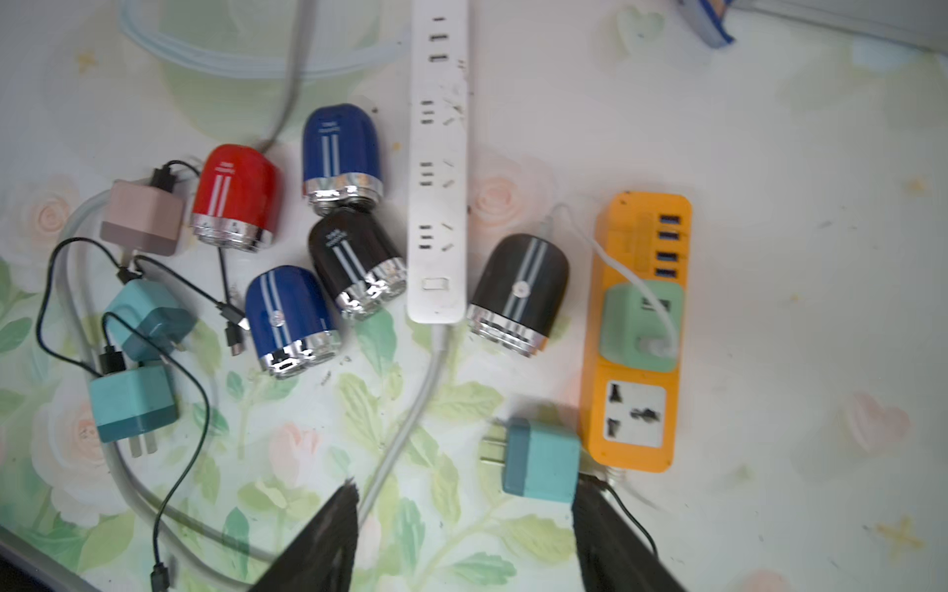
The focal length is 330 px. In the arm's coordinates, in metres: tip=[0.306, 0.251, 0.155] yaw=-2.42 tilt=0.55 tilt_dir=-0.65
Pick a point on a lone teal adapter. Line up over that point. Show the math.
Lone teal adapter: at (541, 461)
Spot straight below the gripper: (490, 400)
Offset right in the image ≈ 0.033 m
Offset up in the image ≈ -0.029 m
Image right, in the arm's axes = (cos(yaw), sin(yaw)) = (cos(-2.42), sin(-2.42)) = (-0.751, -0.661)
Image up, in the arm's axes = (-sin(yaw), cos(yaw)) = (0.661, -0.751)
Move = offset right · image right + offset up · image up = 0.033 · (-0.751, -0.661) + (-0.029) · (0.661, -0.751) = (-0.044, 0.000) m
Goal = tip + move = (0.306, 0.251) + (-0.044, 0.000) = (0.262, 0.251) m
Length of the move = √((-0.044)² + 0.000²) = 0.044 m
Lined up before the move (within 0.02 m)? 0.044 ≥ 0.02, so no
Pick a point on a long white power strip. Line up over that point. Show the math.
Long white power strip: at (438, 153)
Spot straight below the gripper: (490, 400)
Offset right in the image ≈ -0.035 m
Offset up in the image ≈ 0.159 m
Image right, in the arm's axes = (cos(yaw), sin(yaw)) = (cos(-2.42), sin(-2.42)) = (-0.751, -0.661)
Image up, in the arm's axes = (-sin(yaw), cos(yaw)) = (0.661, -0.751)
Move = offset right · image right + offset up · image up = -0.035 · (-0.751, -0.661) + 0.159 · (0.661, -0.751) = (0.131, -0.096) m
Goal = tip + move = (0.306, 0.251) + (0.131, -0.096) = (0.437, 0.155) m
Length of the move = √(0.131² + (-0.096)²) = 0.162 m
Lined up before the move (within 0.02 m)? 0.162 ≥ 0.02, so no
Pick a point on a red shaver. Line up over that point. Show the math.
Red shaver: at (235, 194)
Spot straight below the gripper: (490, 400)
Offset right in the image ≈ -0.179 m
Offset up in the image ≈ 0.135 m
Image right, in the arm's axes = (cos(yaw), sin(yaw)) = (cos(-2.42), sin(-2.42)) = (-0.751, -0.661)
Image up, in the arm's axes = (-sin(yaw), cos(yaw)) = (0.661, -0.751)
Move = offset right · image right + offset up · image up = -0.179 · (-0.751, -0.661) + 0.135 · (0.661, -0.751) = (0.224, 0.017) m
Goal = tip + move = (0.306, 0.251) + (0.224, 0.017) = (0.530, 0.268) m
Length of the move = √(0.224² + 0.017²) = 0.225 m
Lined up before the move (within 0.02 m)? 0.225 ≥ 0.02, so no
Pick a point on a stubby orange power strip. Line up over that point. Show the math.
Stubby orange power strip: at (615, 240)
Spot straight below the gripper: (490, 400)
Offset right in the image ≈ 0.079 m
Offset up in the image ≈ 0.099 m
Image right, in the arm's axes = (cos(yaw), sin(yaw)) = (cos(-2.42), sin(-2.42)) = (-0.751, -0.661)
Image up, in the arm's axes = (-sin(yaw), cos(yaw)) = (0.661, -0.751)
Move = offset right · image right + offset up · image up = 0.079 · (-0.751, -0.661) + 0.099 · (0.661, -0.751) = (0.006, -0.127) m
Goal = tip + move = (0.306, 0.251) + (0.006, -0.127) = (0.312, 0.124) m
Length of the move = √(0.006² + (-0.127)²) = 0.127 m
Lined up before the move (within 0.02 m)? 0.127 ≥ 0.02, so no
